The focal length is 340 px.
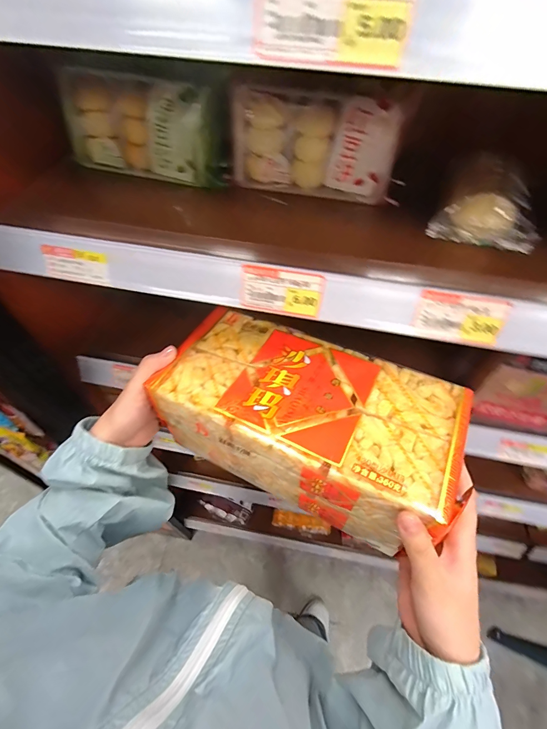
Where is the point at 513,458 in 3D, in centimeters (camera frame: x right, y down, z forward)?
(30.8, 12.0, 44.0)

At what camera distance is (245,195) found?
37.2cm

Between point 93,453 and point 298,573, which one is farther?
point 298,573

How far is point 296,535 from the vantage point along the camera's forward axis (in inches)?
45.28

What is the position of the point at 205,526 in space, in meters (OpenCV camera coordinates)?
(-0.234, 0.557, 1.180)

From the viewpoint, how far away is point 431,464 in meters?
0.241

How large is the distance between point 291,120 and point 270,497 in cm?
79.3

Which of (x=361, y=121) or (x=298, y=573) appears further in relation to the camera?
(x=298, y=573)

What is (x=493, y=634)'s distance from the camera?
111.4cm

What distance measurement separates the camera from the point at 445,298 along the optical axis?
279 millimetres

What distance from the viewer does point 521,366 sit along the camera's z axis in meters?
0.350

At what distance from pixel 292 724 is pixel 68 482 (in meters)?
0.243

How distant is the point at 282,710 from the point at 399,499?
170 millimetres

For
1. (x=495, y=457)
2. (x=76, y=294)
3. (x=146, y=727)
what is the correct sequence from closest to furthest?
(x=146, y=727) → (x=495, y=457) → (x=76, y=294)

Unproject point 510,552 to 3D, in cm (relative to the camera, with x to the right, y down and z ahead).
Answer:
(58.2, 46.2, 84.5)

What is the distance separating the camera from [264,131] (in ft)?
1.107

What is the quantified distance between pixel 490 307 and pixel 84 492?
1.258 ft

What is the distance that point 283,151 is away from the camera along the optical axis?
349 millimetres

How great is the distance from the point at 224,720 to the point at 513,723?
154.1cm

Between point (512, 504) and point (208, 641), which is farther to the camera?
point (512, 504)

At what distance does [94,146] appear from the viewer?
37.6cm

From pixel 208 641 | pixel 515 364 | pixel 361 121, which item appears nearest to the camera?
pixel 208 641

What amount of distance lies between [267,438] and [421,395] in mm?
131
